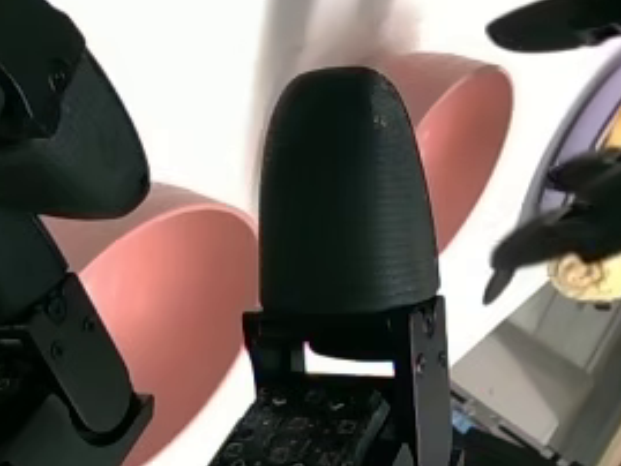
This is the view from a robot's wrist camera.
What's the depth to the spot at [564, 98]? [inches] 26.2
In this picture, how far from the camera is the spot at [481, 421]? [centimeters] 115.3
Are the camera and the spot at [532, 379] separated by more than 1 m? Yes
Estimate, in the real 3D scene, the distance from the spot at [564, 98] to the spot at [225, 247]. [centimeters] 39.7
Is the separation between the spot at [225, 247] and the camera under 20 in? Yes
